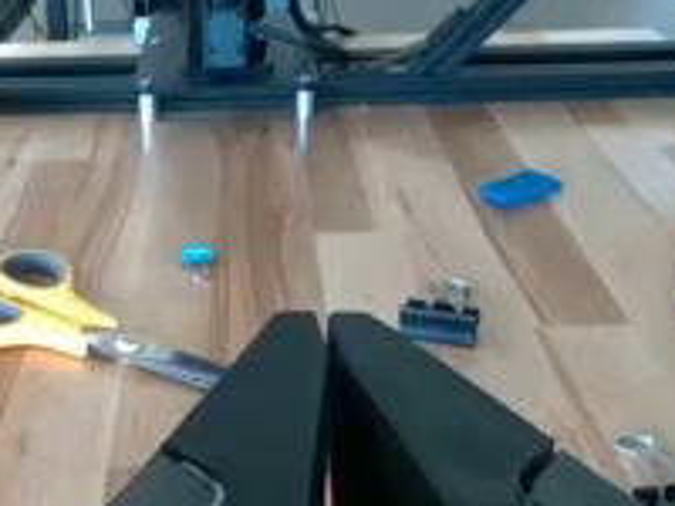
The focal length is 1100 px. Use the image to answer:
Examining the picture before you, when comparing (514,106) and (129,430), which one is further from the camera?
(514,106)

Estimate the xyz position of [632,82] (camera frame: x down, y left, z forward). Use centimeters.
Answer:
(-12.0, -20.4, 77.4)

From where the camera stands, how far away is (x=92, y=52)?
82.8 cm

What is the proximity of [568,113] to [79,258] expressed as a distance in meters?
0.365

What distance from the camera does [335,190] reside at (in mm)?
624

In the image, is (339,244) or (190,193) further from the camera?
(190,193)

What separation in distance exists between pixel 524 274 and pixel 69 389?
22.5 cm

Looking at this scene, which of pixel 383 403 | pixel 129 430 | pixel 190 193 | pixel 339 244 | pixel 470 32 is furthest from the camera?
pixel 470 32

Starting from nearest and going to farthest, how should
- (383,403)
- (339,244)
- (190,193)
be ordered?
(383,403), (339,244), (190,193)

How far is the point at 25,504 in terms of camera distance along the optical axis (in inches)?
14.88

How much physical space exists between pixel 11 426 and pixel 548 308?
241mm

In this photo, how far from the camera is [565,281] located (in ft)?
1.741

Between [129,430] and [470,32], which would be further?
[470,32]

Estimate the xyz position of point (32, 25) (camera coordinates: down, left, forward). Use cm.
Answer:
(-55.2, 74.2, 256.9)

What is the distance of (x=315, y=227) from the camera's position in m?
0.582

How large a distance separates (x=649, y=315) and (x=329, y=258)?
0.152 metres

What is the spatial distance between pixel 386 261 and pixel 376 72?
24.8 cm

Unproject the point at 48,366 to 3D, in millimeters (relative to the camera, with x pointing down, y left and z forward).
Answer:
(47, 122, 457)

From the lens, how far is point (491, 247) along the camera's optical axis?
1.848 ft

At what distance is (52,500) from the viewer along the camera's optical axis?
1.247 ft

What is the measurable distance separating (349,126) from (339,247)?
0.184 metres

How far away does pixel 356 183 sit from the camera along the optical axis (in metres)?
0.635

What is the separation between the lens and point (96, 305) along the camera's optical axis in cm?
50.2
